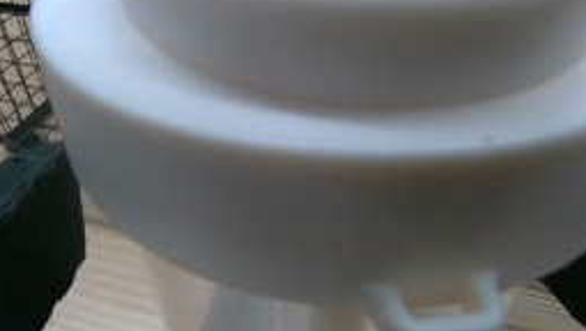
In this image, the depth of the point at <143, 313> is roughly 21.3cm.
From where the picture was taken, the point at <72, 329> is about 20.7cm away.
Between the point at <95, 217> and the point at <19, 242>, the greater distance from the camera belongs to the point at <95, 217>.
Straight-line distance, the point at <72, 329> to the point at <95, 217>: 6.3cm.
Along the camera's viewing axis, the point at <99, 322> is 21.0cm out.
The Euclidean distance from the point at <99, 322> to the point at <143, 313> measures 1.8cm.
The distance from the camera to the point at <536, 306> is 22.0cm.
